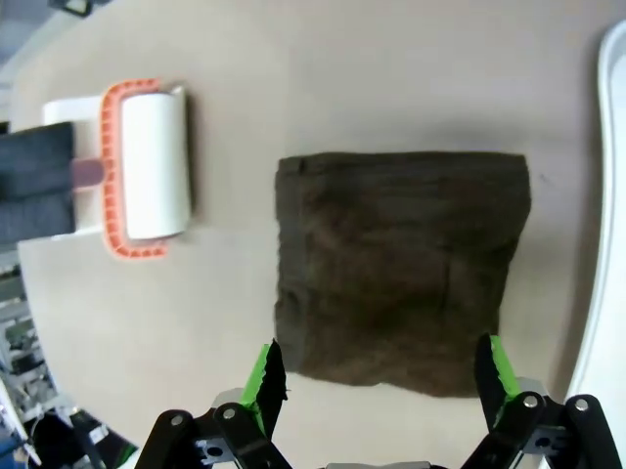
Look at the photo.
Prompt: Check whether pixel [27, 371] lies at a greater depth than pixel [136, 211].
Response: yes

Prompt: Say the depth of the cloth at [401, 265]. Report lengths in centimeters.
Response: 20.6 cm

Prompt: How far does the camera sit from pixel [500, 351]? Report lengths in centimeters.
Response: 10.5 cm

Prompt: Are the camera and pixel [380, 273] more than 36 cm apart?
Response: no

Prompt: What's the camera depth reading for pixel [20, 109]? Report lengths in centimeters.
Response: 41.3 cm

Prompt: Estimate the distance between the camera and pixel [29, 409]. Report lengths in centimeters.
Response: 140.1 cm

Prompt: How far does pixel [254, 103] lie from the point of view of this shot? Report lengths in centimeters.
Response: 23.6 cm

